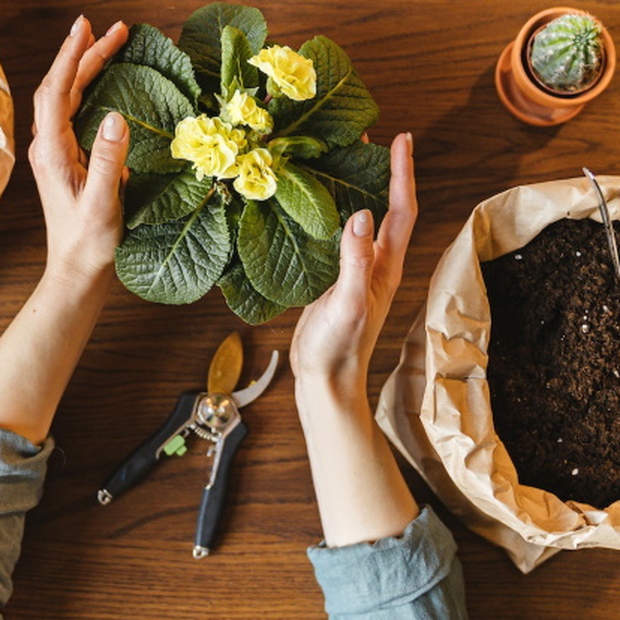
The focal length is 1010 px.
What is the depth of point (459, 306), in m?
0.727
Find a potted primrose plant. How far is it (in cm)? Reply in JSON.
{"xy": [238, 162], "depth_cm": 63.5}
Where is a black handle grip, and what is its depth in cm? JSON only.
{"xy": [217, 491], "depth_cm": 81.5}
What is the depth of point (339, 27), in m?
0.855
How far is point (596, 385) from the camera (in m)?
0.759
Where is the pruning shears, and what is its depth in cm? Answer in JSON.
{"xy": [205, 426], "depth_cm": 82.6}
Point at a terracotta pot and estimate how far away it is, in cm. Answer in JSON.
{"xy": [529, 87], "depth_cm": 79.6}
